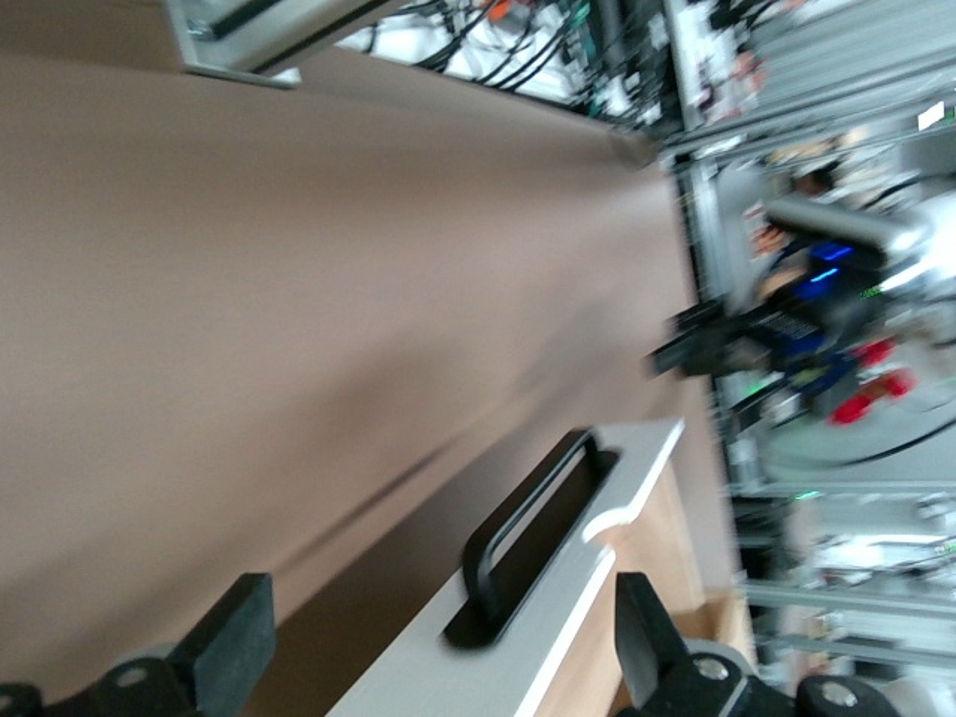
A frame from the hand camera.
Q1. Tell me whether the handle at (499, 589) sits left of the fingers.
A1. No.

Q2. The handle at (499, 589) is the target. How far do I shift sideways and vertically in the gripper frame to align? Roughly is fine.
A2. 2 cm right, then 4 cm down.

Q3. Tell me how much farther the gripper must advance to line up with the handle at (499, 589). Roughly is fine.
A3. 8 cm.

